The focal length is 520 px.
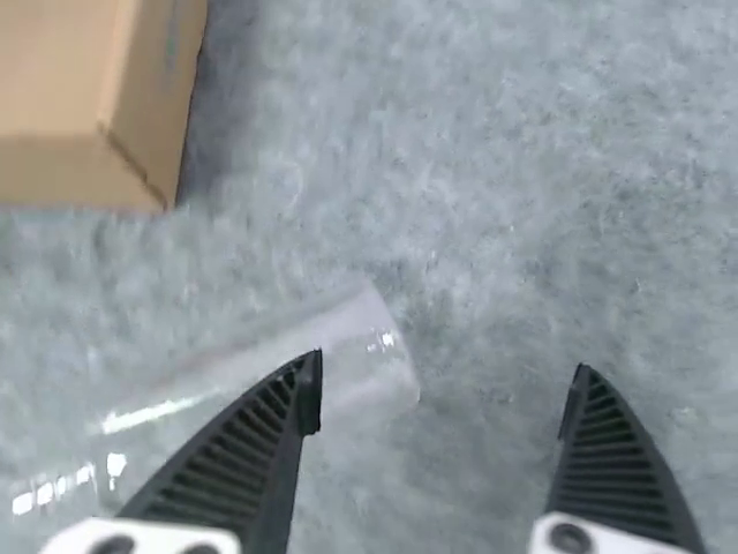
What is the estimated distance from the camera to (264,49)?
22.6 cm

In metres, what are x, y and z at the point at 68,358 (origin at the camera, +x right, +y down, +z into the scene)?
(-0.108, 0.028, 0.180)

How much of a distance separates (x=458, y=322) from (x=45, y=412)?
0.479 feet

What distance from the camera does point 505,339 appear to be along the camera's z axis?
7.72 inches

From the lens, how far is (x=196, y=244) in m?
0.197

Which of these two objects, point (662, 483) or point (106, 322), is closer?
point (662, 483)

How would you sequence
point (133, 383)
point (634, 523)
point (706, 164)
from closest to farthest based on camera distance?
point (634, 523), point (133, 383), point (706, 164)

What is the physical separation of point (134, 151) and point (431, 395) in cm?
12.8

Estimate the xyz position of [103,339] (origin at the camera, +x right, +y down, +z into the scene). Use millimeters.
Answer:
(-97, 22, 183)

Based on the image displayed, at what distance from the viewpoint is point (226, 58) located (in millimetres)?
223

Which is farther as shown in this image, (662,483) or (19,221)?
(19,221)

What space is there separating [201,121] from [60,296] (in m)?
0.085

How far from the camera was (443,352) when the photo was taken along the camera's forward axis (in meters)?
0.193

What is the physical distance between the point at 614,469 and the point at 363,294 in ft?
0.390

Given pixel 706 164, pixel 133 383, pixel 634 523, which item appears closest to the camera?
pixel 634 523

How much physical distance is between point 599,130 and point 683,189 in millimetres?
43

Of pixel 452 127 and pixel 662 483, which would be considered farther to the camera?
pixel 452 127

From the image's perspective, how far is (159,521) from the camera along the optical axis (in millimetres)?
78

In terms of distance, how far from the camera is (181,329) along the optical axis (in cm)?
18.6

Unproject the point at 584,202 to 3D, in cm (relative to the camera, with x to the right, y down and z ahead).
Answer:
(8.4, -3.1, 21.5)

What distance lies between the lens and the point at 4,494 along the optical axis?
0.166 m

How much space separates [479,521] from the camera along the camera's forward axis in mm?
177

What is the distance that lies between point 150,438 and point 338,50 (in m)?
0.173
